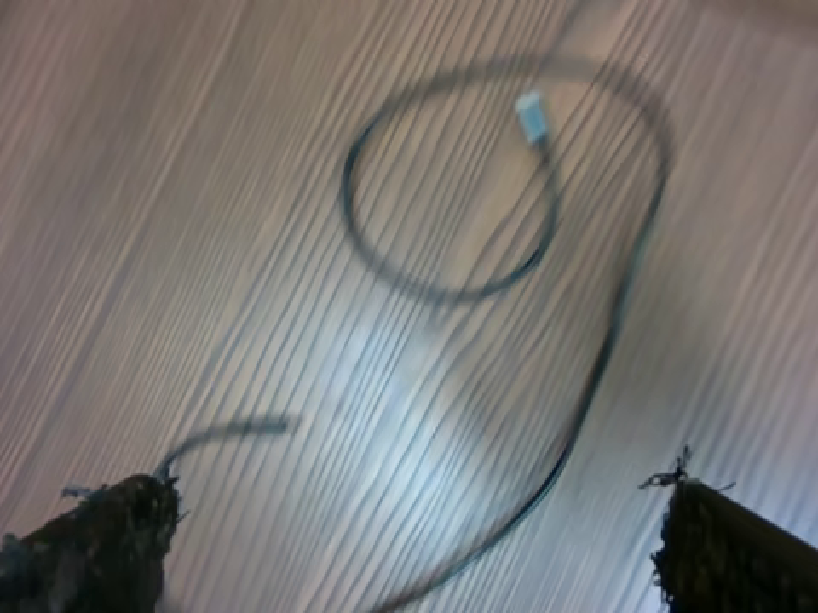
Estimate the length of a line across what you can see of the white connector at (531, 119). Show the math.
Physical size ~ 3.3 cm
Edges: (525, 94), (537, 143)
Size in pixels = sqrt((537 - 525)**2 + (143 - 94)**2) = 50 px
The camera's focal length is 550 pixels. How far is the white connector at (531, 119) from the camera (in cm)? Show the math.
Depth = focal length * physical size / size in pixels = 550 * 3.3 / 50 = 36.3 cm
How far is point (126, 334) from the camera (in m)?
0.362
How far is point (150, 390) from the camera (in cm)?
35.7
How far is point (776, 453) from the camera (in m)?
0.317
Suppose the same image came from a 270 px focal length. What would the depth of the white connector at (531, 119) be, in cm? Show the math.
Depth = focal length * physical size / size in pixels = 270 * 3.3 / 50 = 17.8 cm
